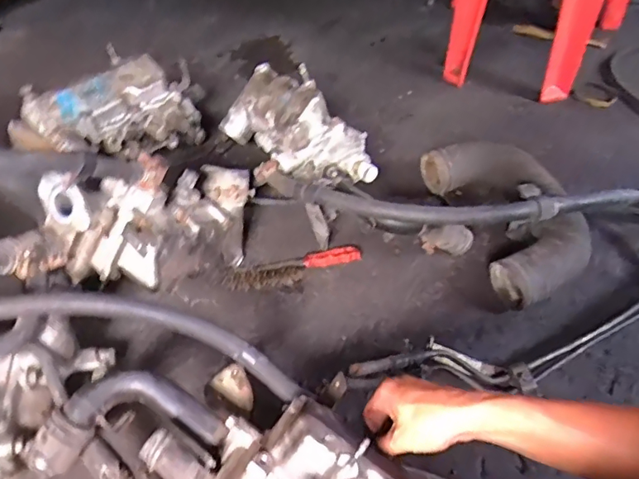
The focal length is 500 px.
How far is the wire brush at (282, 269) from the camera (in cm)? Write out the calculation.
Opposite edges: (222, 284), (361, 255)
True size across the view ≈ 23.2 cm
Apparent size = √((361 − 222)² + (284 − 255)²) = 142 px
Depth = focal length × true size ÷ apparent size = 500 × 23.2 ÷ 142 = 81.7 cm
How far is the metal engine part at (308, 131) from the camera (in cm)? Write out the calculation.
Opposite edges: (242, 90), (377, 175)
True size across the view ≈ 28.1 cm
Apparent size = √((377 − 242)² + (175 − 90)²) = 160 px
Depth = focal length × true size ÷ apparent size = 500 × 28.1 ÷ 160 = 87.8 cm
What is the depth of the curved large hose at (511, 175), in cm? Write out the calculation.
Opposite edges: (450, 144), (550, 296)
True size across the view ≈ 29.0 cm
Apparent size = √((550 − 450)² + (296 − 144)²) = 182 px
Depth = focal length × true size ÷ apparent size = 500 × 29.0 ÷ 182 = 79.7 cm
